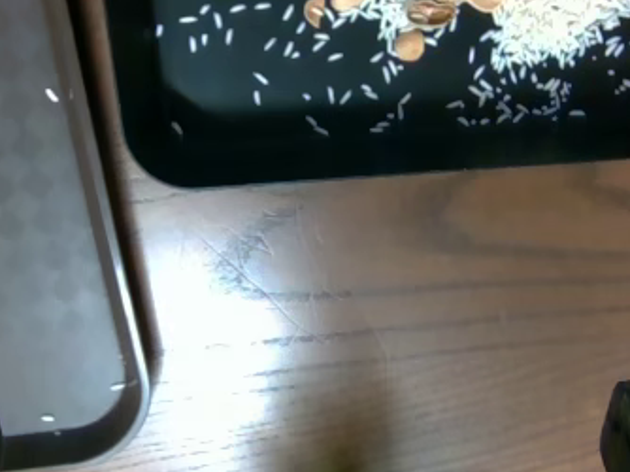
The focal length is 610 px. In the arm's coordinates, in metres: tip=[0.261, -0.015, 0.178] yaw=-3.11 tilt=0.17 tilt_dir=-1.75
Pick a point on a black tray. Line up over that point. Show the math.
Black tray: pixel (238, 142)
Where the gripper would land: (276, 182)
Error right in the picture ≈ -0.016 m
Error up in the picture ≈ 0.019 m
Picture right, in the arm's axes = (cos(yaw), sin(yaw)) = (cos(-3.11), sin(-3.11)) = (-1.000, -0.032)
Picture up, in the arm's axes = (-sin(yaw), cos(yaw)) = (0.032, -1.000)
Move = error right × picture right + error up × picture up = -0.016 × (-1.000, -0.032) + 0.019 × (0.032, -1.000) = (0.017, -0.018) m
New position = tip + move = (0.261, -0.015) + (0.017, -0.018) = (0.278, -0.033) m
Length of the move = √(0.017² + (-0.018)²) = 0.025 m
Lined up before the move (within 0.02 m)? 0.025 ≥ 0.02, so no
